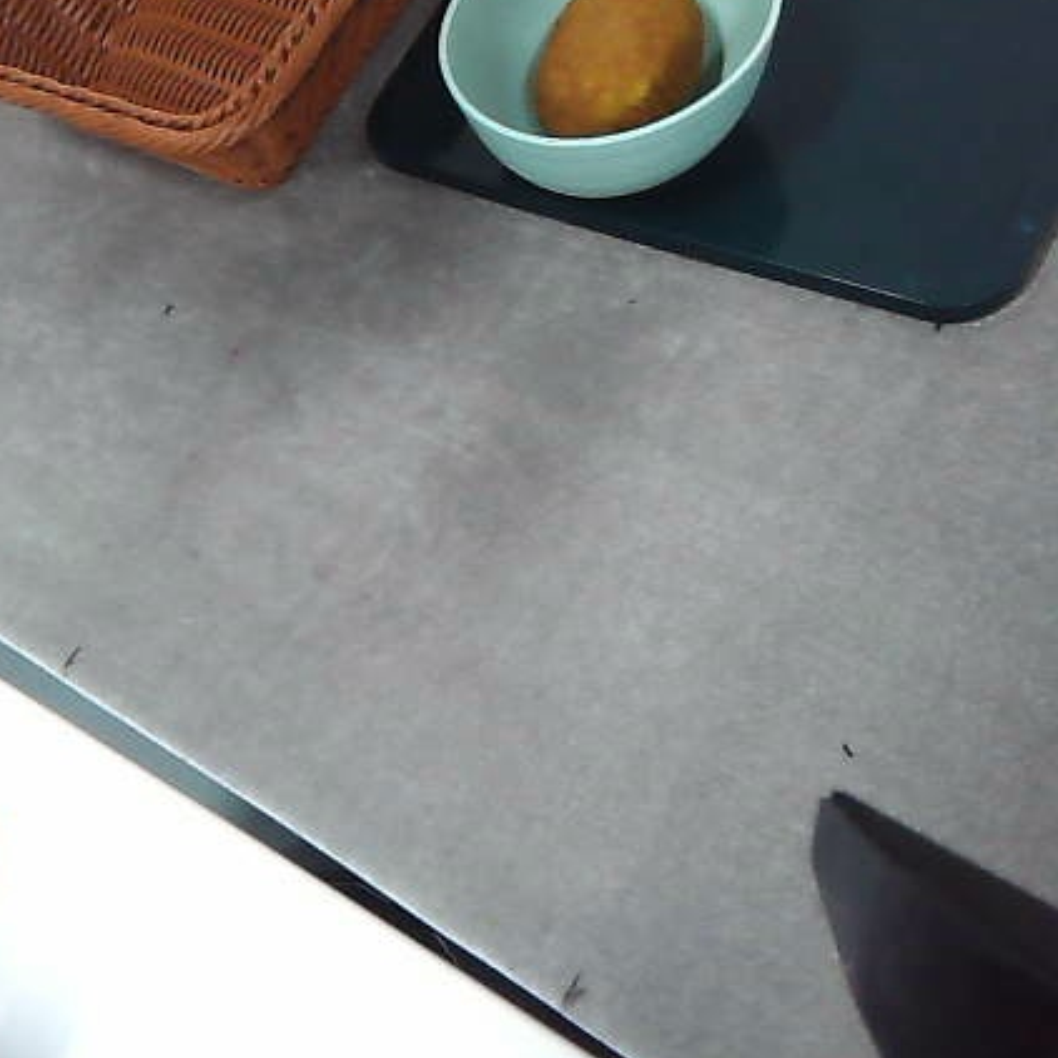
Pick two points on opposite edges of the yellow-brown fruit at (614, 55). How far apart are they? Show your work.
Real size ~ 5.9 cm
Edges: (542, 55), (705, 55)
Size in the image = 705 - 542 = 163 px
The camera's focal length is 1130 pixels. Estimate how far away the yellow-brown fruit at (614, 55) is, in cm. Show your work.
Depth = focal length * real size / size in the image = 1130 * 5.9 / 163 = 40.9 cm
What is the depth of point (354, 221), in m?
0.473
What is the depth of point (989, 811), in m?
0.317
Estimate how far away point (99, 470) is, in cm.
45.9
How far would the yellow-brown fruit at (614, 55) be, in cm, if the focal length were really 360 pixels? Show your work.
Depth = focal length * real size / size in the image = 360 * 5.9 / 163 = 13.0 cm
